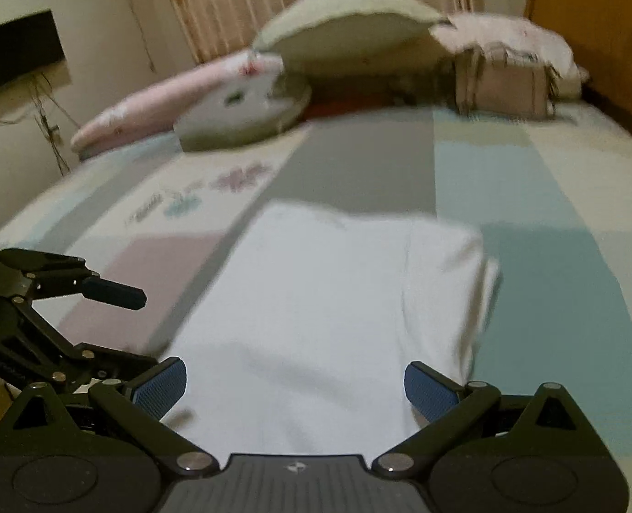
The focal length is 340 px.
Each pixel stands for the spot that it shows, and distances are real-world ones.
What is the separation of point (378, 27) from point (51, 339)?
76.5 centimetres

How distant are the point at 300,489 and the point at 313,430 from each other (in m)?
0.156

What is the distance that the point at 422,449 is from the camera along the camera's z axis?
6.0 cm

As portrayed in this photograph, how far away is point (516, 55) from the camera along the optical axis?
1.744ft

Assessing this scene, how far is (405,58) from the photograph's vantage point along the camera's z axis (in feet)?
2.372

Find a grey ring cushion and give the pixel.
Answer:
(244, 116)

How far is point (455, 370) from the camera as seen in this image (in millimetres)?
186

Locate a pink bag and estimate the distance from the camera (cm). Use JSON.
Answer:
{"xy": [501, 84], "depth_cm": 57.1}

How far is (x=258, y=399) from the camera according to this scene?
213 millimetres

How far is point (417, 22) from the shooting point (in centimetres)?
57.5

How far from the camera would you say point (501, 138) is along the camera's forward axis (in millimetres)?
506

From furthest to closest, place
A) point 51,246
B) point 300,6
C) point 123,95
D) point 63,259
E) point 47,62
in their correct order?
point 123,95 → point 47,62 → point 300,6 → point 51,246 → point 63,259

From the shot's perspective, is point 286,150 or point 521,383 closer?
point 521,383

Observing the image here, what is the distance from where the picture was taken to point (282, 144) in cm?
65.3

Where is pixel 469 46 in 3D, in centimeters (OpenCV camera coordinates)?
(33.9, -46.6, 59.3)

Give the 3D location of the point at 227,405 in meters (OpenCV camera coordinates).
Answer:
(-0.060, 0.101, 0.213)

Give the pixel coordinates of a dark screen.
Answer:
[10, 61]

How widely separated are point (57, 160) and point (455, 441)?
236.5 cm

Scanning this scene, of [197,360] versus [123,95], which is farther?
[123,95]

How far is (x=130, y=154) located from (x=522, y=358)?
120.2 cm
